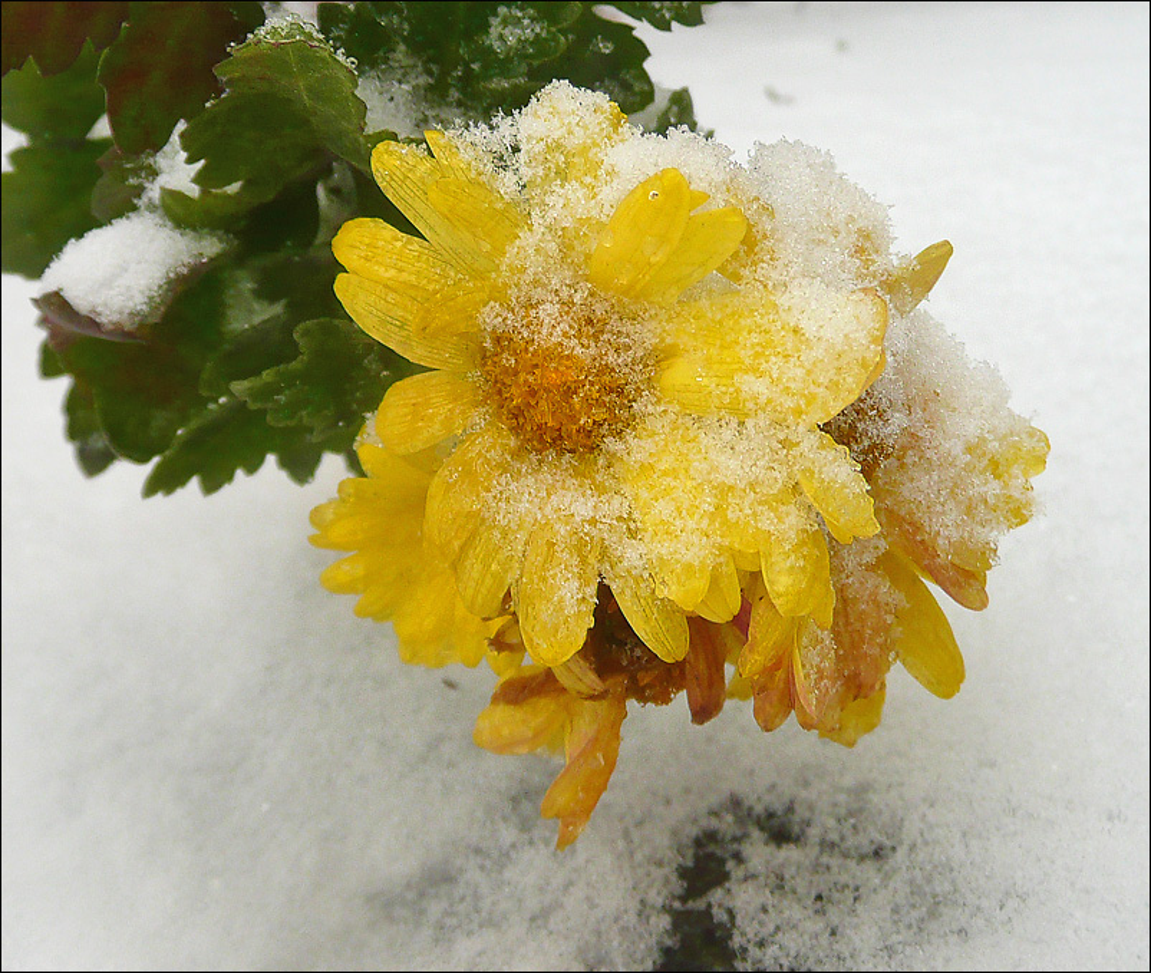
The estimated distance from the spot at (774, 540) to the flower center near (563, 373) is 2.6 centimetres.
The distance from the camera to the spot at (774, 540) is 13.2 centimetres.
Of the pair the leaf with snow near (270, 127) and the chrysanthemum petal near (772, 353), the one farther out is the leaf with snow.
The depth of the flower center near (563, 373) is 13.9 centimetres.
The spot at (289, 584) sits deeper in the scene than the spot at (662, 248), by 10.1 centimetres.
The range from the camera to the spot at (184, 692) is 22.5 centimetres.
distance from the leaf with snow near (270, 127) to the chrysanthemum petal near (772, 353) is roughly 7.2 centimetres
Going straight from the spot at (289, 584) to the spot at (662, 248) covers 12.1 centimetres.
